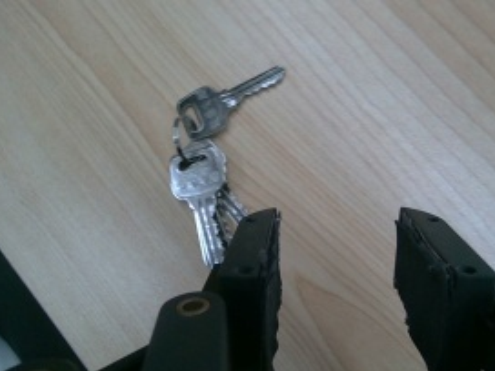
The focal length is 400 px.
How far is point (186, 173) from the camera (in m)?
0.18
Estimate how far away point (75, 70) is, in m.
0.19
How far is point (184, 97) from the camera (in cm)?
18.3
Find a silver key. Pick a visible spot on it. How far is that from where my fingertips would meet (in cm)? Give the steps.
Where the fingertips would meet: at (336, 240), depth ≈ 11.2 cm
Silver key: at (210, 104), depth ≈ 17.9 cm
Forward = object depth − fingertip depth = 17.9 − 11.2 = 6.7 cm
Right of the fingertips ≈ -5.2 cm
Down from the fingertips ≈ -5.8 cm
Distance = √(forward² + right² + down²) = √(6.7² + (-5.2)² + (-5.8)²) = 10.3 cm
